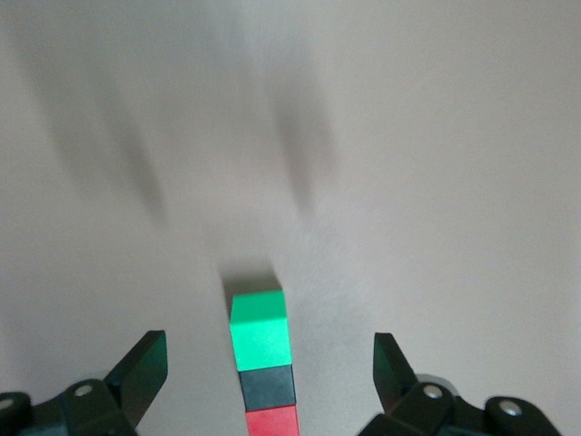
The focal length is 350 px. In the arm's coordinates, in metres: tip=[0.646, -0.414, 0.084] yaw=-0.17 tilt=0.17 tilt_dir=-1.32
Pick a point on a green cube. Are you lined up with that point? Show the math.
Green cube: at (259, 326)
Spot straight below the gripper: (270, 319)
Gap right in the picture ~ -0.007 m
Gap up in the picture ~ -0.003 m
Picture right, in the arm's axes = (cos(yaw), sin(yaw)) = (cos(-0.17), sin(-0.17)) = (0.986, -0.169)
Picture up, in the arm's axes = (-sin(yaw), cos(yaw)) = (0.169, 0.986)
Move = gap right * picture right + gap up * picture up = -0.007 * (0.986, -0.169) + (-0.003) * (0.169, 0.986) = (-0.007, -0.002) m
Goal = tip + move = (0.646, -0.414) + (-0.007, -0.002) = (0.639, -0.416) m
Length of the move = sqrt((-0.007)**2 + (-0.002)**2) = 0.007 m
Lined up (within 0.02 m)? 0.007 < 0.02, so yes
